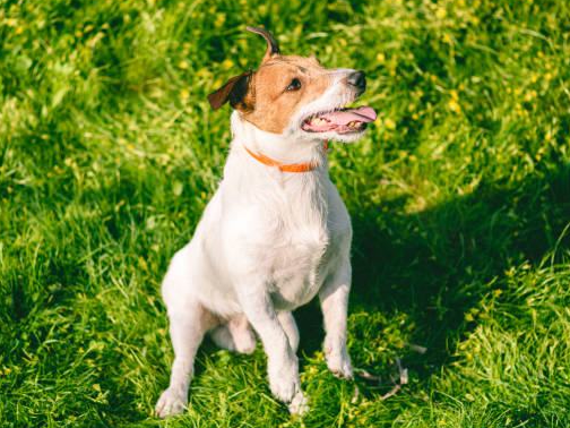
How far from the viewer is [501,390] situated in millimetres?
3290

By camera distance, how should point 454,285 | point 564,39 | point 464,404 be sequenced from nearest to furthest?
point 464,404 → point 454,285 → point 564,39

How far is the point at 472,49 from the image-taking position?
15.9 ft

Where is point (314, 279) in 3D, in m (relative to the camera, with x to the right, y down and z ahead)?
(0.15, 0.34, 3.10)

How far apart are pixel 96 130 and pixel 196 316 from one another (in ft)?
6.34

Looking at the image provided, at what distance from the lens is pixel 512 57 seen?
480 centimetres

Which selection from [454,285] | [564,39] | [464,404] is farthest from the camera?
[564,39]

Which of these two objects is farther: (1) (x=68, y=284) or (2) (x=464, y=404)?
(1) (x=68, y=284)

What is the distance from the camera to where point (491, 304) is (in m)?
3.74

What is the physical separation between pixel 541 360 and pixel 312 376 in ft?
4.23

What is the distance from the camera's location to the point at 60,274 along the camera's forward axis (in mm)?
3989

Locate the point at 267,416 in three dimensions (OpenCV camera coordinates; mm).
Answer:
(-99, 1131, 3340)

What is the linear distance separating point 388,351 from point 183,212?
1690 millimetres

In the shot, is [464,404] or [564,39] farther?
[564,39]

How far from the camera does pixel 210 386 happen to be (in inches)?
141

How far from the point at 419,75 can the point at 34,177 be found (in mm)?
3047

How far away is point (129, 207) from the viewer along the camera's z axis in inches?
167

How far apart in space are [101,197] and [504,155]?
2.89 meters

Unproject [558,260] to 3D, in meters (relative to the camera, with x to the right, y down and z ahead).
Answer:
(1.77, 0.30, 3.93)

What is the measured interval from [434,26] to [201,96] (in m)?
1.95

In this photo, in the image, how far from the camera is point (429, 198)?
4396mm

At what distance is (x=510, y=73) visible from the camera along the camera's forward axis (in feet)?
15.5
